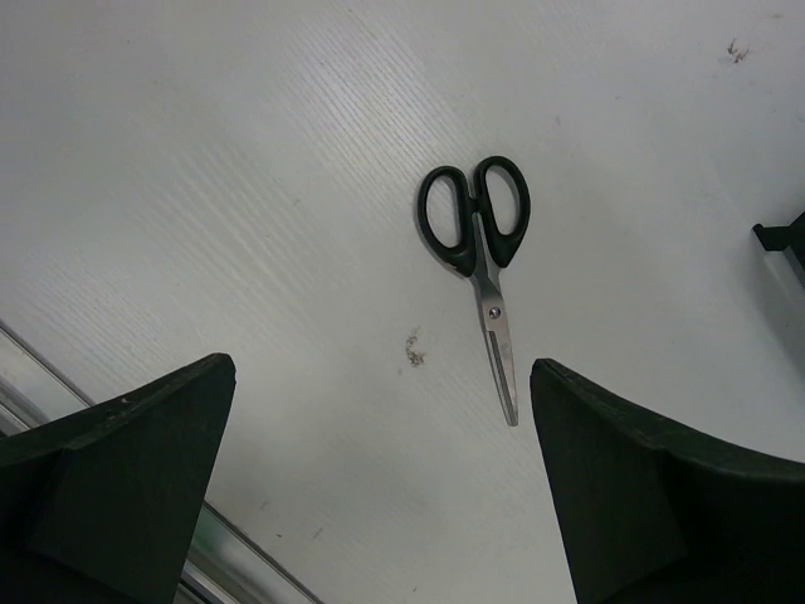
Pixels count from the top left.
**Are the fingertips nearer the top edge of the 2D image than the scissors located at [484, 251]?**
no

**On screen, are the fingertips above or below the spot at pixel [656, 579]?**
above

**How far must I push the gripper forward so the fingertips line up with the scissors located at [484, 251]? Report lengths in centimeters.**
12.0

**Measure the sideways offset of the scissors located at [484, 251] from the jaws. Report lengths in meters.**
right 0.054

